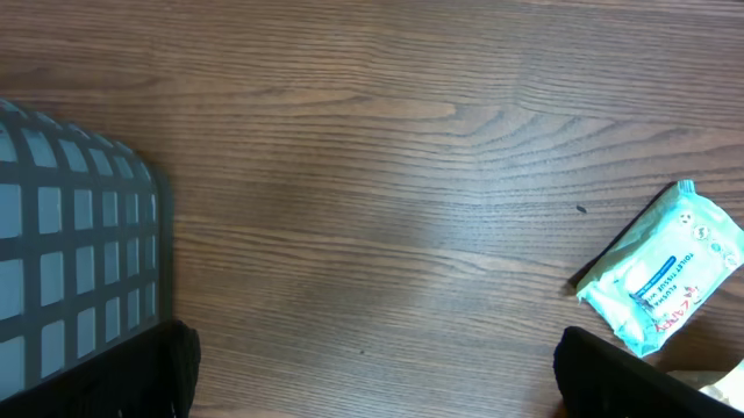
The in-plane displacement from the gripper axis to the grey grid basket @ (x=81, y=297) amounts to 166 mm left and 68 mm down.
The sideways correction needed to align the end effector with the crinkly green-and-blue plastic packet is 215 mm right.
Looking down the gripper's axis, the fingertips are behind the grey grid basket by 99 mm.
